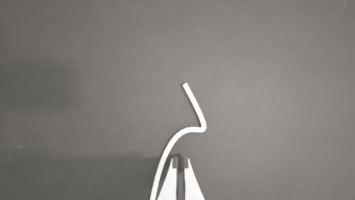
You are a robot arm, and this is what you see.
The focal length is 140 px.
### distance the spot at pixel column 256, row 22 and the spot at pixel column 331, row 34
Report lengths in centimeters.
It comes to 8.5 cm.

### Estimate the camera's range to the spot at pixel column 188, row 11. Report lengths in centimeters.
14.7 cm from the camera.

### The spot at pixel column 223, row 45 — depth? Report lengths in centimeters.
The depth is 14.9 cm.

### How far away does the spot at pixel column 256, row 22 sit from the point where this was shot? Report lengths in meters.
Somewhere near 0.151 m.

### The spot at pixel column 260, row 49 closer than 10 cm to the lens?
no

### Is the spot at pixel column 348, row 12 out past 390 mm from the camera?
no

